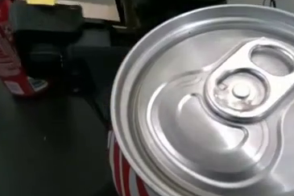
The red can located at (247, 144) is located 5.0 centimetres from the end effector's fingertips.
